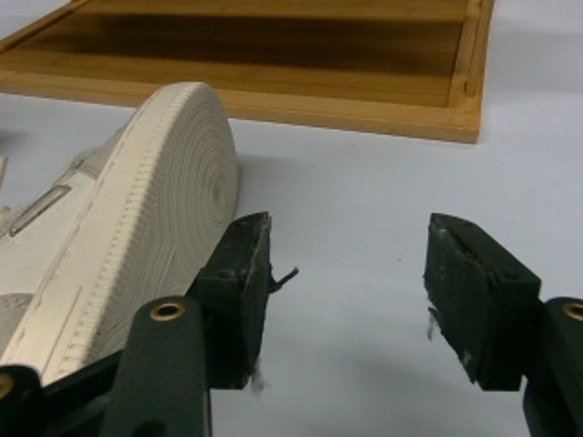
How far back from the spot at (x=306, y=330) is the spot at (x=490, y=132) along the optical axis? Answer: 6.5 cm
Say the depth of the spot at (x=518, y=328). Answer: 7.0 cm
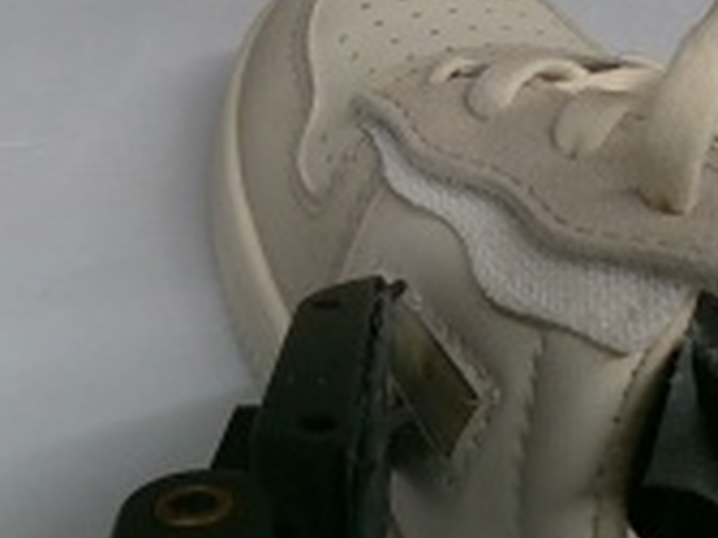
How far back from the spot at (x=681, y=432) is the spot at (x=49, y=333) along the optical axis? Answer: 6.0 cm
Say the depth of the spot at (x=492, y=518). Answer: 8.9 cm
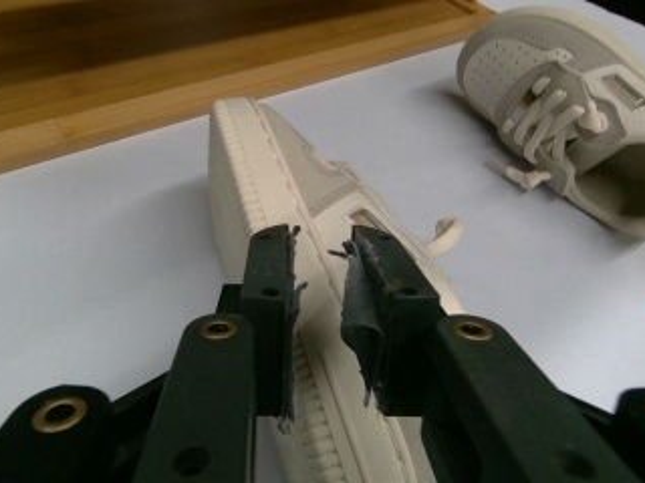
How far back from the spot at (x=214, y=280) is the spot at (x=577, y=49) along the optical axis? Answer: 5.6 cm
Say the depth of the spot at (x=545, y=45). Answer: 25.3 cm
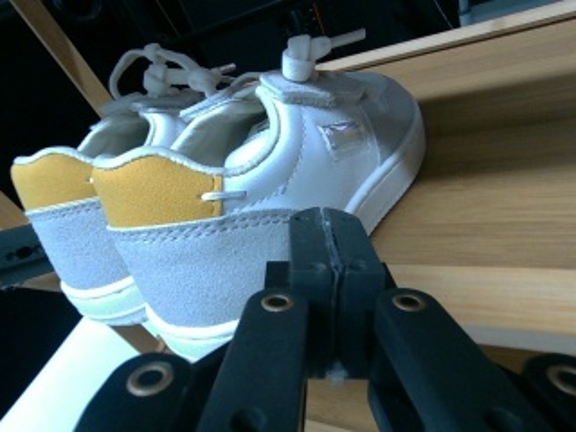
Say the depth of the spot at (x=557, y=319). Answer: 9.9 cm
